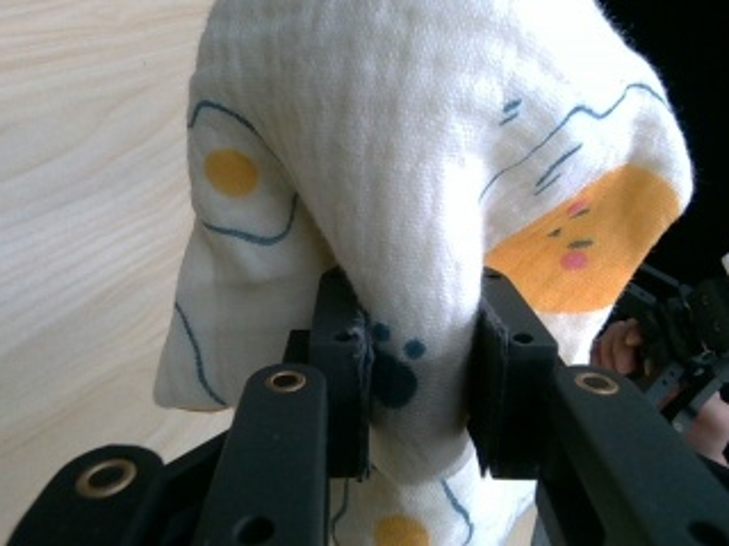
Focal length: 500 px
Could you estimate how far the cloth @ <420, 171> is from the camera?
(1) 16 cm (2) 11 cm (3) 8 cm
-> (3) 8 cm
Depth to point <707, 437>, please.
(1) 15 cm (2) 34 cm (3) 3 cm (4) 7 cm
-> (2) 34 cm
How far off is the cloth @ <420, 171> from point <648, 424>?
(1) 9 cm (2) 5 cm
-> (2) 5 cm
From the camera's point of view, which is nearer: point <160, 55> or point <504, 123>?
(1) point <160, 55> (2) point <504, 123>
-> (2) point <504, 123>
